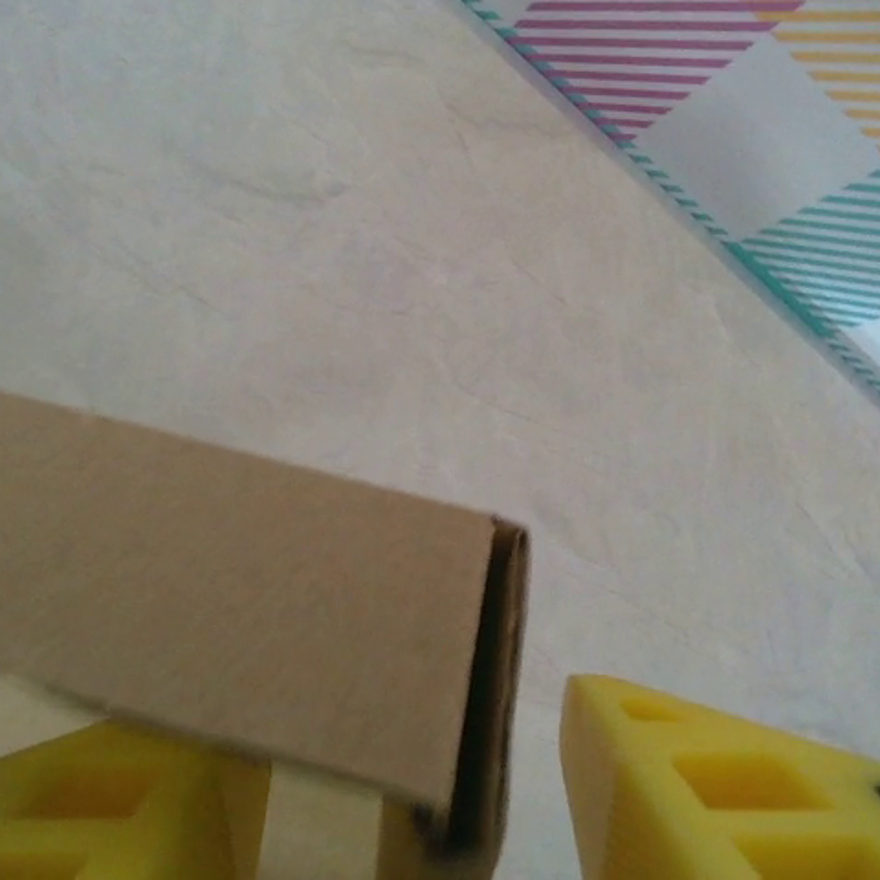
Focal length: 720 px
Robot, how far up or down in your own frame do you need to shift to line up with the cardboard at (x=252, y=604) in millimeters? up by 30
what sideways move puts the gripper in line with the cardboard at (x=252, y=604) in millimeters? left by 15
